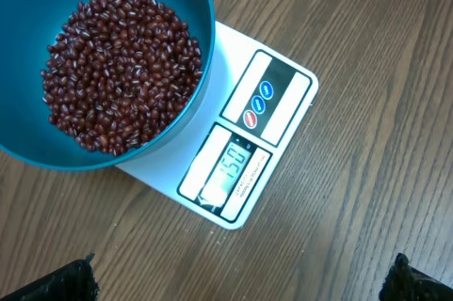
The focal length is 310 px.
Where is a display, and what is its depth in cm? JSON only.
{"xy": [236, 155], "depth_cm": 25.5}
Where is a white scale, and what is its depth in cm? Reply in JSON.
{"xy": [209, 168], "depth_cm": 25.4}
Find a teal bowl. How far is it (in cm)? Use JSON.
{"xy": [4, 31], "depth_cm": 21.3}
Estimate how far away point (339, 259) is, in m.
0.256
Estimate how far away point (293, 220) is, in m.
0.261
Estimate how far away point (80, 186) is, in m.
0.275
